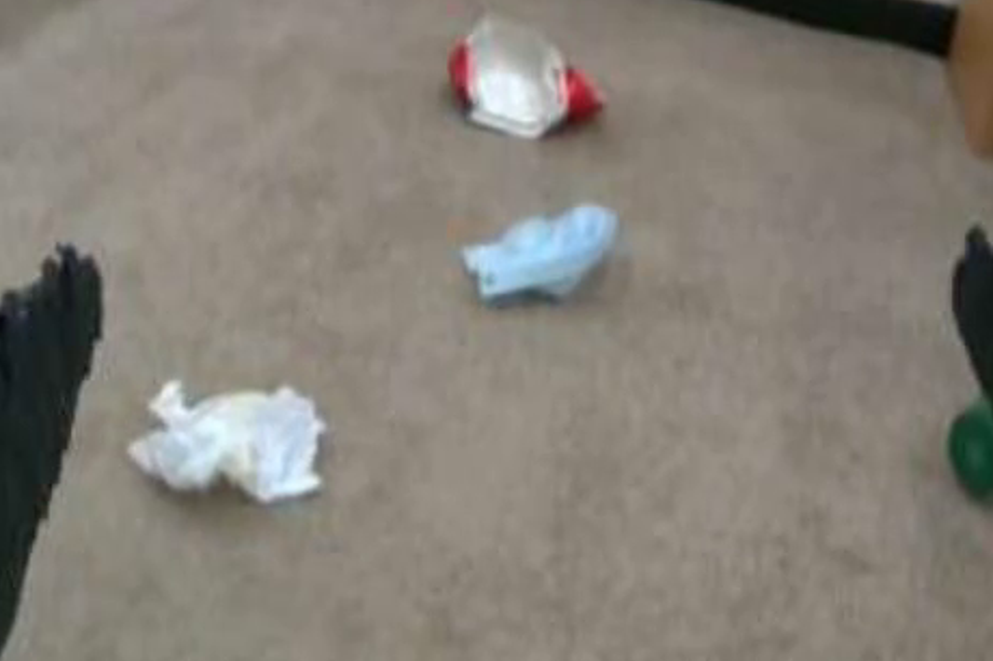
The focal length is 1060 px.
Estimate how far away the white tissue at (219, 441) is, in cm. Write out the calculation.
Physical size ≈ 9.6 cm
Opposite edges: (144, 437), (316, 447)
Size in the image = √((316 - 144)² + (447 - 437)²) = 172 px
Distance from the camera = focal length × physical size / size in the image = 1060 × 9.6 / 172 = 59.2 cm
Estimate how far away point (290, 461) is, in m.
0.60
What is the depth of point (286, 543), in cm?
56.2
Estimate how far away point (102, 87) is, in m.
1.02
